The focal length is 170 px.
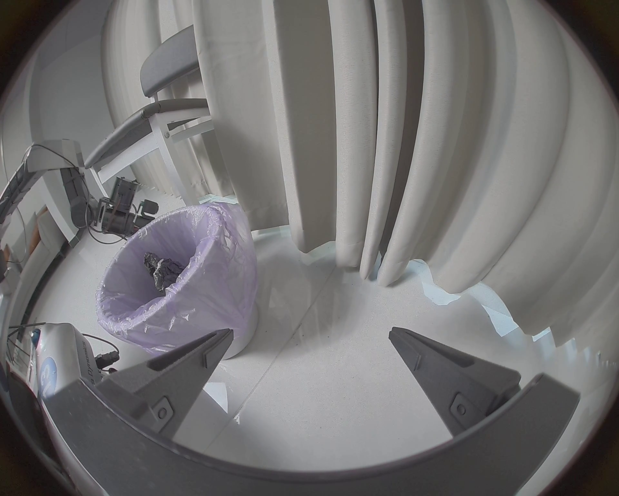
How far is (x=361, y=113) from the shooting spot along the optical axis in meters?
0.169

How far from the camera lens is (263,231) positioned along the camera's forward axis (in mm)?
554

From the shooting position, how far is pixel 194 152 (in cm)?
63.9

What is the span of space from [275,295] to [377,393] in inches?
11.90

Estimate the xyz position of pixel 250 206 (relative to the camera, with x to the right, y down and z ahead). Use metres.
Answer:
(-0.174, -0.128, 0.475)

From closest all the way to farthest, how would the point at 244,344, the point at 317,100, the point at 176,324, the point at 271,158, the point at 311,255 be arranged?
the point at 176,324 < the point at 317,100 < the point at 244,344 < the point at 271,158 < the point at 311,255

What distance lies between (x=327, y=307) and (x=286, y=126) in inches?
14.30

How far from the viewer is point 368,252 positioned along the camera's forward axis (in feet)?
1.014

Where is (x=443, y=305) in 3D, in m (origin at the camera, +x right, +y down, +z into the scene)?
(0.332, 0.138, 0.324)

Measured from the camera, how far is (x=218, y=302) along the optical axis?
0.161m

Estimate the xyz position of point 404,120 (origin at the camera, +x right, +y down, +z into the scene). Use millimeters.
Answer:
(112, -150, 147)

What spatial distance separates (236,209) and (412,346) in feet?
0.855

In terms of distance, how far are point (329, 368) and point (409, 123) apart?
15.90 inches

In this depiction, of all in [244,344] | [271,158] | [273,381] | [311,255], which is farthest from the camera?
[311,255]

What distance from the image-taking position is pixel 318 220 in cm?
38.6

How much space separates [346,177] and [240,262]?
0.197 metres

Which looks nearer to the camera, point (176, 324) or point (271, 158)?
point (176, 324)

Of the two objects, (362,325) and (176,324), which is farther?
(362,325)

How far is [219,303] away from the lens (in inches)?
6.37

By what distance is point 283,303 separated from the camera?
37.5 cm

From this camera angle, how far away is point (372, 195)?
0.237 m

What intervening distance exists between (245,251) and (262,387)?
26.5 centimetres

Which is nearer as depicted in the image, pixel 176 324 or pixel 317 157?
pixel 176 324
